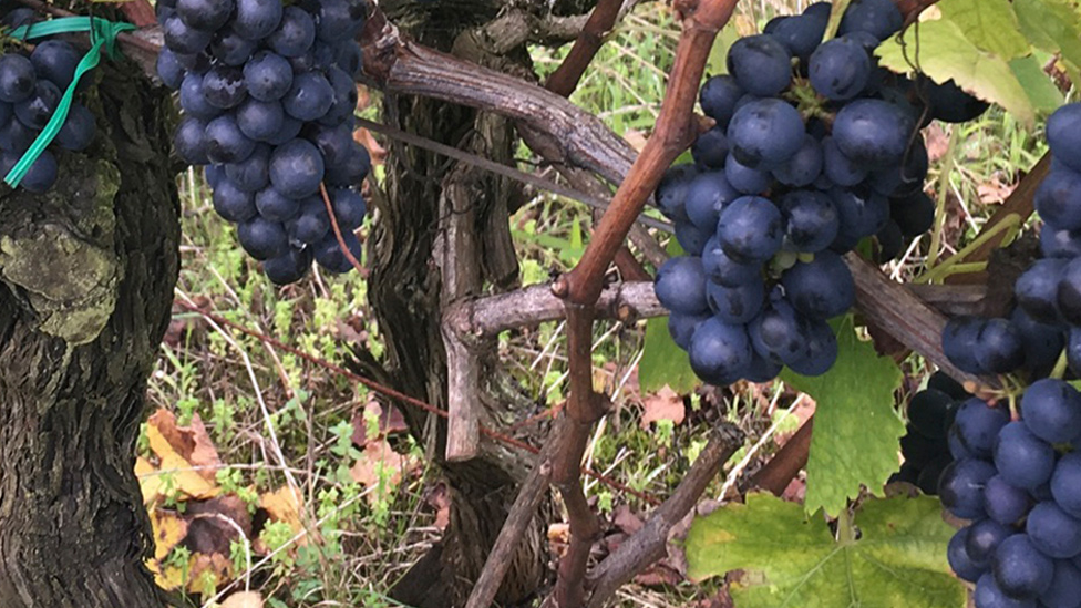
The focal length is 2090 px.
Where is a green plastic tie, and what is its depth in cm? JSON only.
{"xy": [85, 64], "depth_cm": 60.9}
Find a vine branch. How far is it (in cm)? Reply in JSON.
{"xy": [713, 22], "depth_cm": 49.4}
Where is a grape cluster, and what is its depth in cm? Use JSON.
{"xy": [243, 29], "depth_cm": 52.7}
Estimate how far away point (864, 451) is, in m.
0.577
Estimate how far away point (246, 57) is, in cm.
53.6
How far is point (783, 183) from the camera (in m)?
0.503
